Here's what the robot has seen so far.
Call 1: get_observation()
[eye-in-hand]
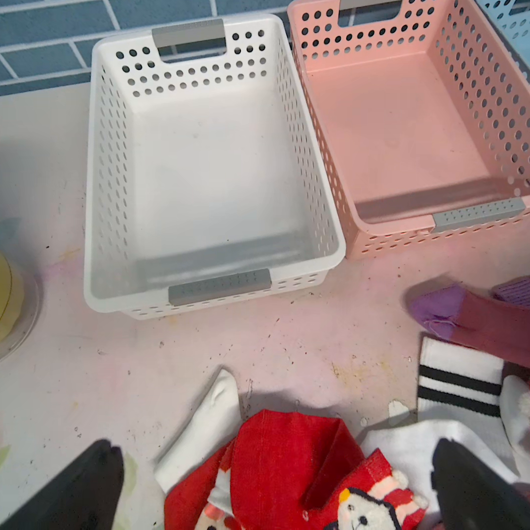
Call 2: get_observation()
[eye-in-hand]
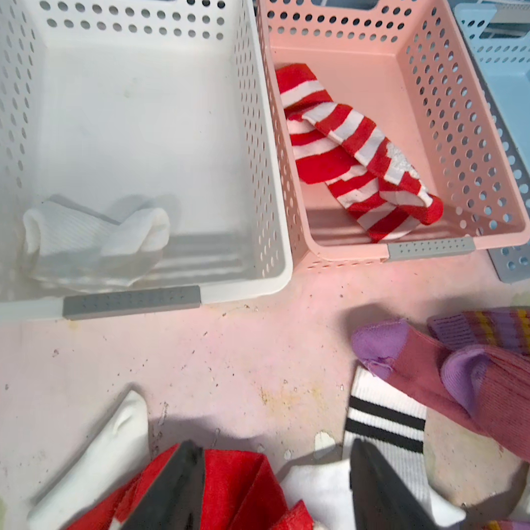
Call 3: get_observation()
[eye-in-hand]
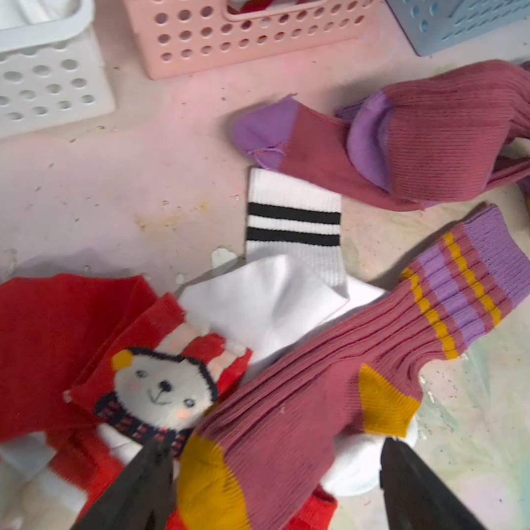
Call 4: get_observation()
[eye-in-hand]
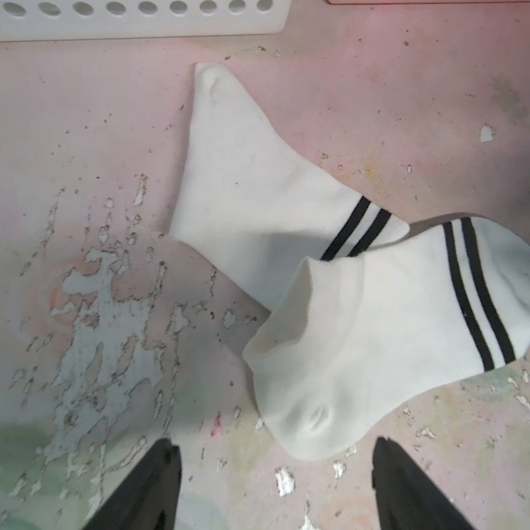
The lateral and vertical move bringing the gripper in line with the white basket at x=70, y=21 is 4.0 inches left and 4.3 inches up.
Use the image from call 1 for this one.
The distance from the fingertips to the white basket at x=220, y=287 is 6.8 inches.
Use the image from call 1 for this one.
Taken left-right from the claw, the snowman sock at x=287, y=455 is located 0.3 inches right.
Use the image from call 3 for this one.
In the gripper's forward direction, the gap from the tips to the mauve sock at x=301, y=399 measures 3.1 inches.
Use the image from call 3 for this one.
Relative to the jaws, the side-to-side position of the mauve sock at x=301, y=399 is 0.6 inches right.
